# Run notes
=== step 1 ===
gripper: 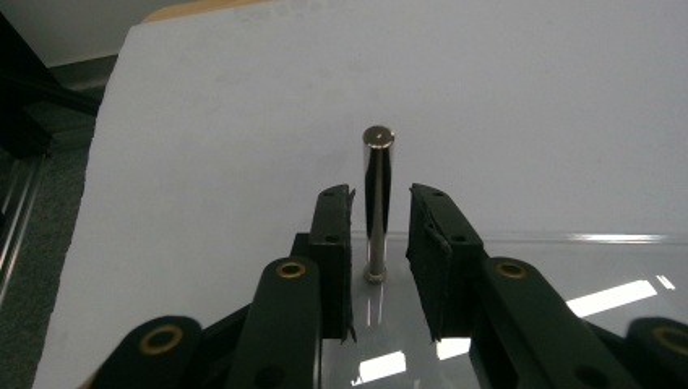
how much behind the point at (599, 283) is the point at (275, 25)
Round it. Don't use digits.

Eleven centimetres

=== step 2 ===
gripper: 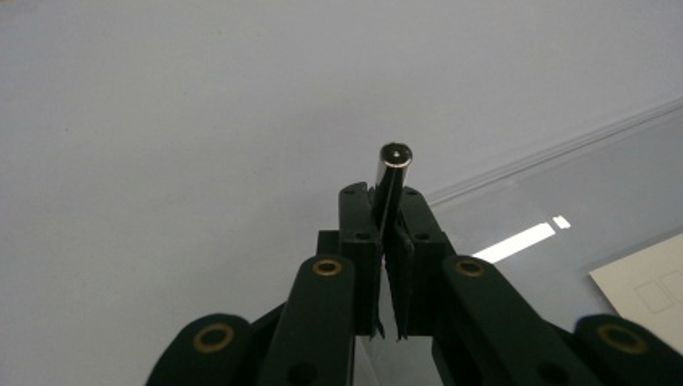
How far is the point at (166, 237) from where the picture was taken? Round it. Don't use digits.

Thirteen centimetres

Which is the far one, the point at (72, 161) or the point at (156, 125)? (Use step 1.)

The point at (72, 161)

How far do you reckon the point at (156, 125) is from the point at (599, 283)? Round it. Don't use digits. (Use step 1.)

Twenty-one centimetres

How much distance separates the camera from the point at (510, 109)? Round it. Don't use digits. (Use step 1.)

Seventeen centimetres

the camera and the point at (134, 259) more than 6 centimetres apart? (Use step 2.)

Yep

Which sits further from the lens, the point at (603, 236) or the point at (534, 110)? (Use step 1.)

The point at (534, 110)

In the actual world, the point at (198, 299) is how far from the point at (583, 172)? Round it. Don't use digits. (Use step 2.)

Sixteen centimetres

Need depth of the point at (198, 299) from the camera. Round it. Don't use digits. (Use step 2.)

Twelve centimetres

